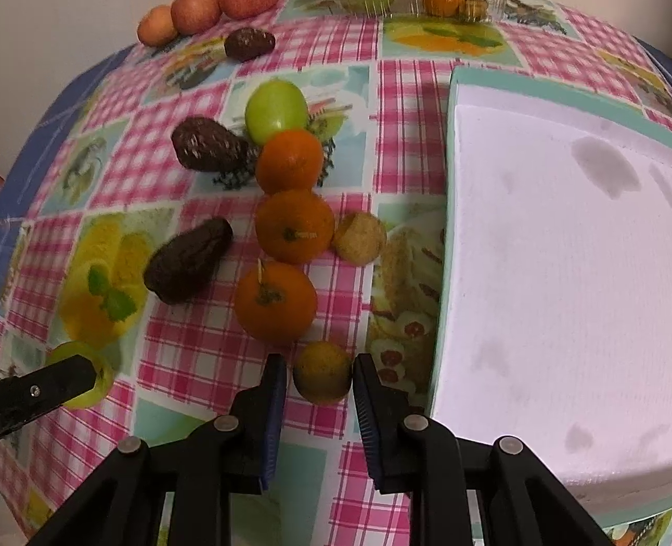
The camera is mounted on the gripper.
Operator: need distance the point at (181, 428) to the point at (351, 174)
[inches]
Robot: 6.5
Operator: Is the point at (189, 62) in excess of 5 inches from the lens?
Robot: Yep
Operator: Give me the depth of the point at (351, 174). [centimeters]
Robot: 17.2
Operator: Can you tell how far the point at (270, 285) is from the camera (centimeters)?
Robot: 12.4
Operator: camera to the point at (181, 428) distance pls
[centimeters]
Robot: 13.6
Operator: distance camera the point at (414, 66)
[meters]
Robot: 0.192
